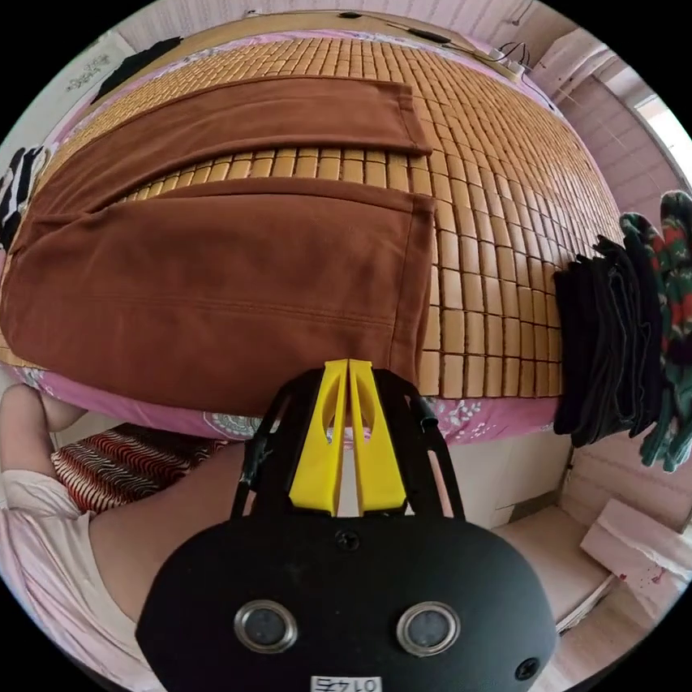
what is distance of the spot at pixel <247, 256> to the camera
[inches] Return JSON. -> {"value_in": 7.1}
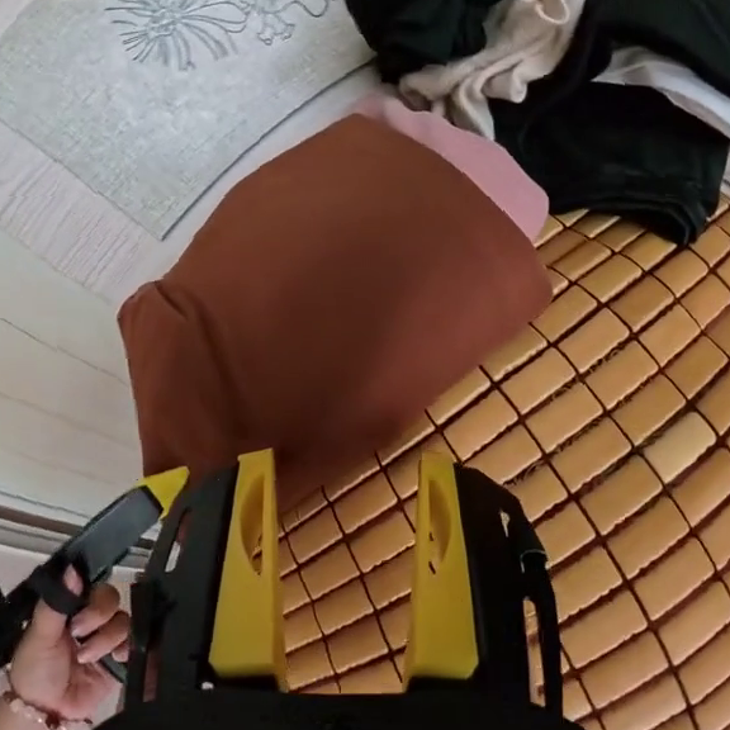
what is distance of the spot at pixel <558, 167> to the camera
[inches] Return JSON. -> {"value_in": 8.4}
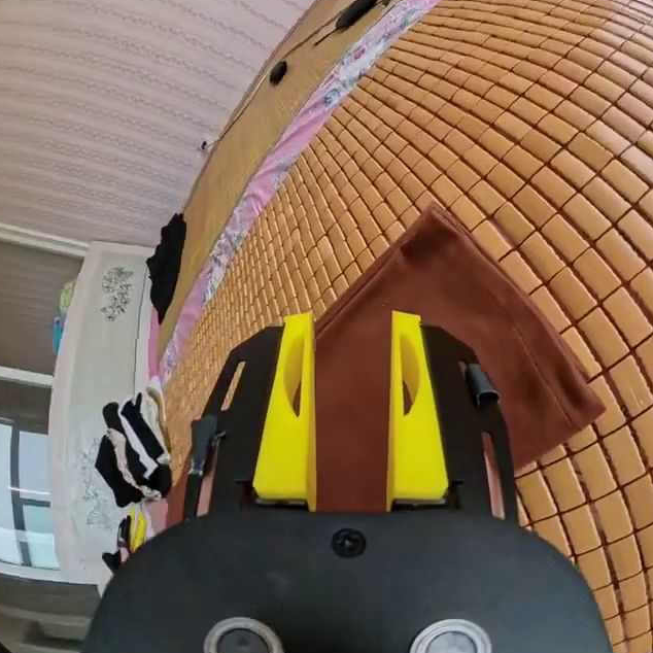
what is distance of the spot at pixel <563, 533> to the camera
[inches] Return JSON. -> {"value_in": 5.5}
